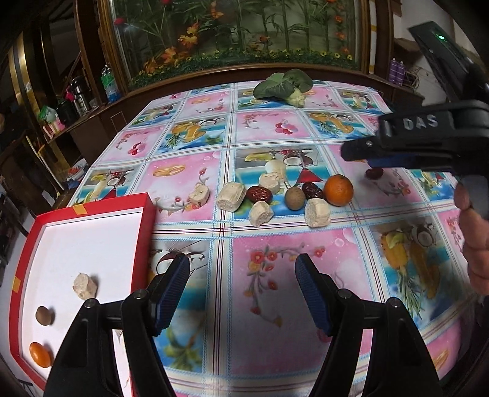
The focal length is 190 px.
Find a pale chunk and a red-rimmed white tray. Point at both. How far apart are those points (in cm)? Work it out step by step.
Pale chunk: pixel (316, 211), depth ≈ 15.9 cm
Red-rimmed white tray: pixel (102, 239), depth ≈ 18.0 cm
Gap across the image ≈ 23.8 cm
Depth gap = 18.0 - 15.9 = 2.1 cm
Distance = √(gap across the image² + depth gap²) = √(23.8² + 2.1²) = 23.9 cm
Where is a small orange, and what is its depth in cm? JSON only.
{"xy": [338, 188], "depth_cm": 17.2}
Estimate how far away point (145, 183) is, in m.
0.248
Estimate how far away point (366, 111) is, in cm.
36.3
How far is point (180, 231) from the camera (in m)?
0.188
